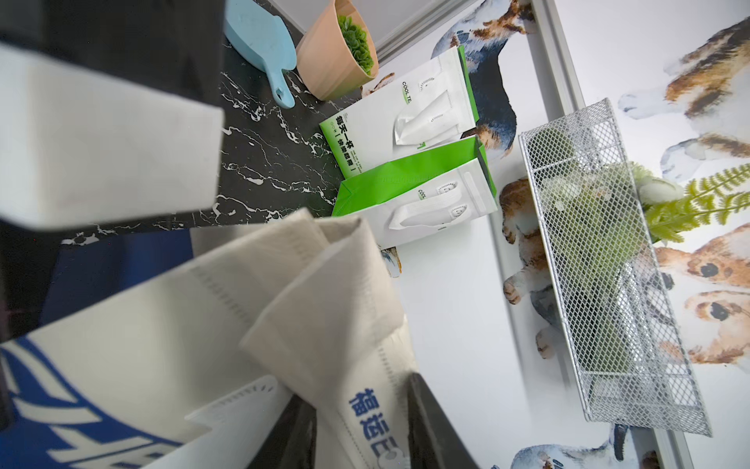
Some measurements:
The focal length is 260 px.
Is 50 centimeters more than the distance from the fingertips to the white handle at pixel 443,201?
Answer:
yep
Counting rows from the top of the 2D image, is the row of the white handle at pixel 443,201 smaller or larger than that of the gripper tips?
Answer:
smaller
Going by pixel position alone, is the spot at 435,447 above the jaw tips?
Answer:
nope
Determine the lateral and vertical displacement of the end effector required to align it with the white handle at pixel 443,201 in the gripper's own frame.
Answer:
11.6 centimeters to the right; 4.2 centimeters down
